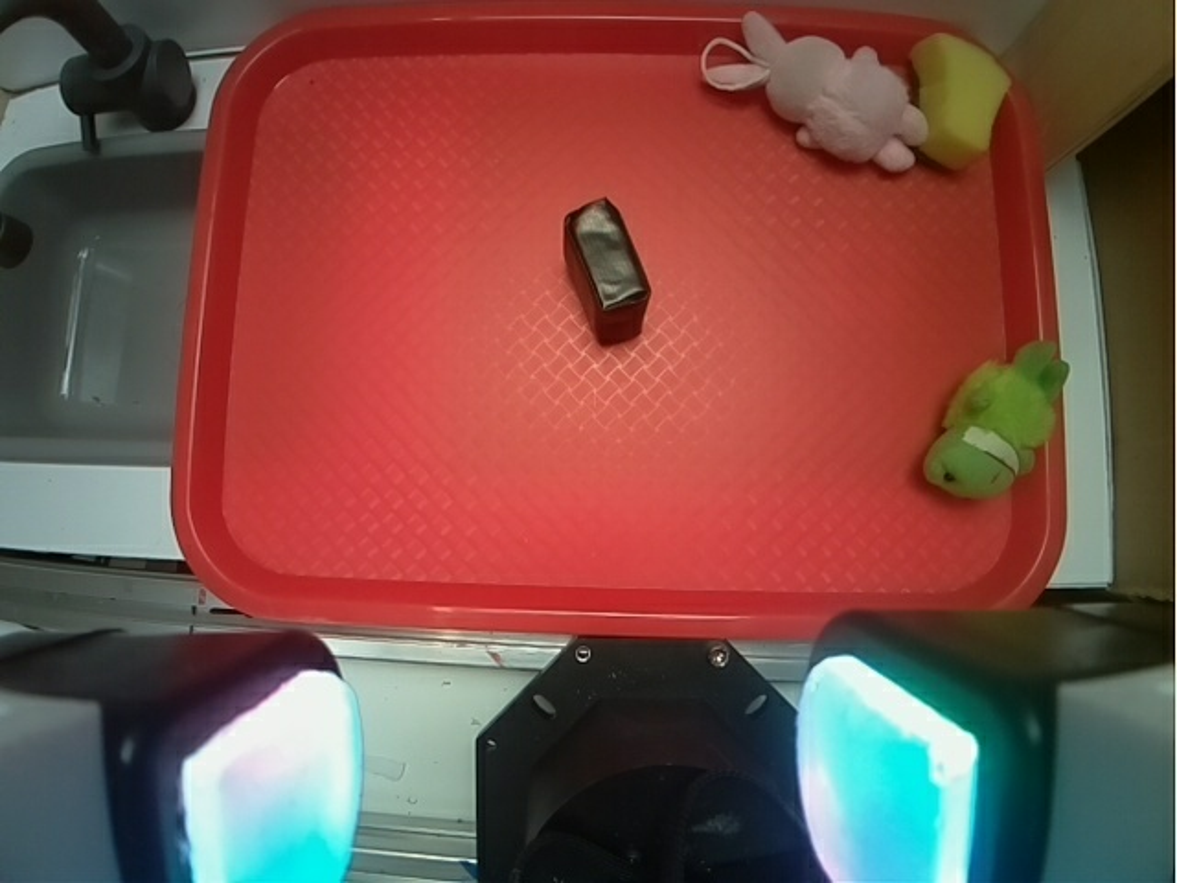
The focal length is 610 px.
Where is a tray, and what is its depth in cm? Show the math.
Position in the image: (239, 477)
Edges: (189, 304), (1053, 331)
Size in pixels = √((1053 - 189)² + (331 - 304)²) = 864 px
Physical size ≈ 38.9 cm
Distance from the camera = focal length · physical size / size in pixels = 610 · 38.9 / 864 = 27.5 cm
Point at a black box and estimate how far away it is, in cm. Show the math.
Position in the image: (609, 271)
Edges: (580, 208), (633, 339)
Size in pixels = √((633 - 580)² + (339 - 208)²) = 141 px
Physical size ≈ 6.0 cm
Distance from the camera = focal length · physical size / size in pixels = 610 · 6.0 / 141 = 26.0 cm
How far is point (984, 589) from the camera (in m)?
0.26
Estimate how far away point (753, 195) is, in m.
0.28
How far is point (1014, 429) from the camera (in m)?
0.24
